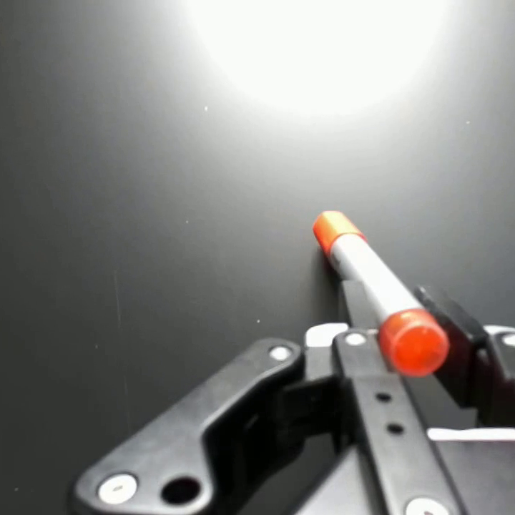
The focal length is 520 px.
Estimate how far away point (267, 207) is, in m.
0.28
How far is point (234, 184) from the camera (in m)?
0.29
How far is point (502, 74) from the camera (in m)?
0.31
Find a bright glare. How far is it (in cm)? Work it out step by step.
Pixel: (320, 56)
Edge pixels: (214, 57), (423, 57)
Apparent size = 423 - 214 = 209 px
True size ≈ 12.9 cm
Distance = focal length · true size / apparent size = 520 · 12.9 / 209 = 32.1 cm
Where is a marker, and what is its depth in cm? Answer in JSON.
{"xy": [412, 337], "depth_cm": 13.6}
